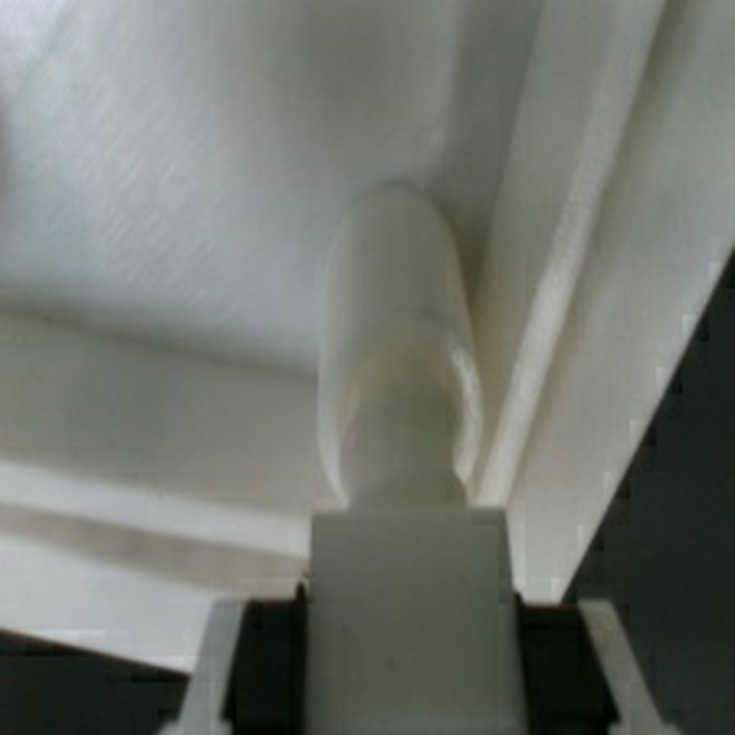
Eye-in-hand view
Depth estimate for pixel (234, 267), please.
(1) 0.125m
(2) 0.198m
1
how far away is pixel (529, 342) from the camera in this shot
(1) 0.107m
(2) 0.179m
1
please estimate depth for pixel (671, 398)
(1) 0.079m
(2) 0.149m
2
